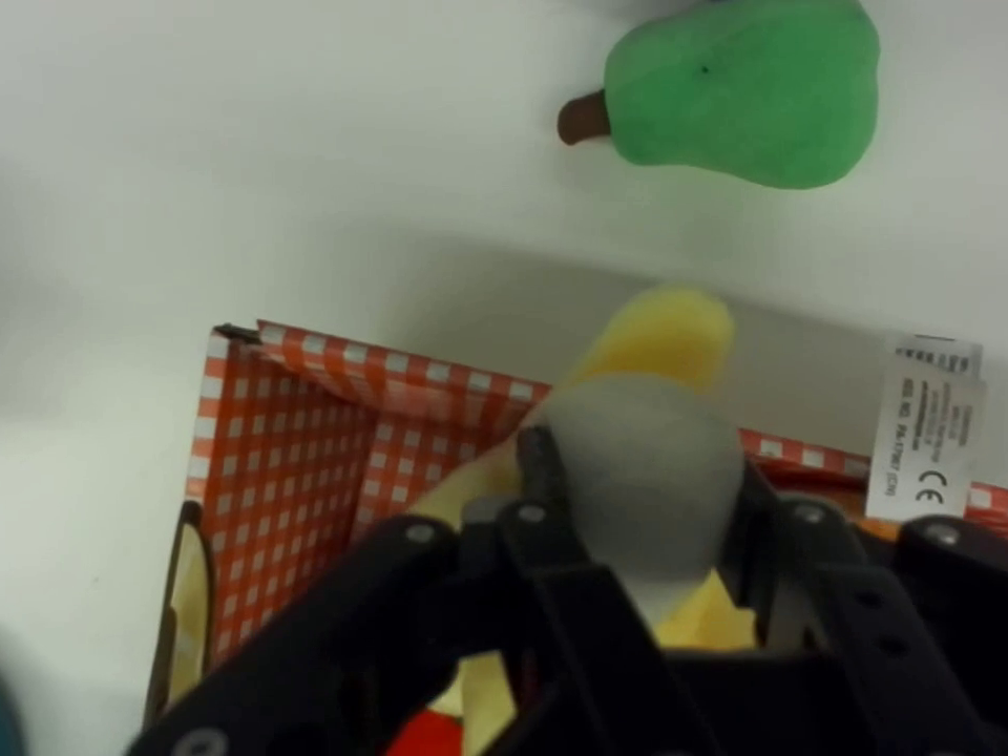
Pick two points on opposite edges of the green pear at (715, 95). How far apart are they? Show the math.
Actual span ≈ 8.9 cm
Edge pixels: (590, 95), (878, 95)
Span in the image = 878 − 590 = 288 px
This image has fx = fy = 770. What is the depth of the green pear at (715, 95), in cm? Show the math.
Distance from the camera = focal length × actual span ÷ span in the image = 770 × 8.9 ÷ 288 = 23.8 cm
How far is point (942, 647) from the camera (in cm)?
11.6
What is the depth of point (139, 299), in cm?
28.8
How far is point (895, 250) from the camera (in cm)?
27.5
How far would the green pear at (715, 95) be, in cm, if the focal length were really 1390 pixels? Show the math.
Distance from the camera = focal length × actual span ÷ span in the image = 1390 × 8.9 ÷ 288 = 43.0 cm
